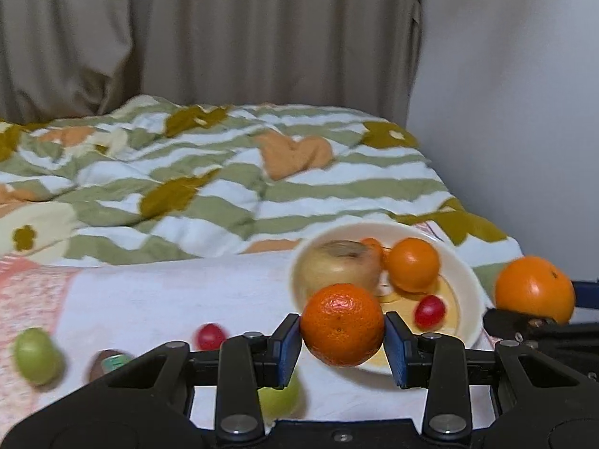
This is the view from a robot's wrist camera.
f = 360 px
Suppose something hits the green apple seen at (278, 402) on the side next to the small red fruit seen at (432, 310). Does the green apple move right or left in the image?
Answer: left
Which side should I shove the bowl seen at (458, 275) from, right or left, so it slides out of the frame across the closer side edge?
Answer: left
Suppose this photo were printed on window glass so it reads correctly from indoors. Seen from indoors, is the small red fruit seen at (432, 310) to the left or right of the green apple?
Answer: right
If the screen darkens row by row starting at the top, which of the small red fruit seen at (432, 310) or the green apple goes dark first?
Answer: the small red fruit
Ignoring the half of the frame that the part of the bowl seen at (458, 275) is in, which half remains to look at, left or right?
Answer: left
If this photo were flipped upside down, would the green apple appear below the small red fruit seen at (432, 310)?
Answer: no
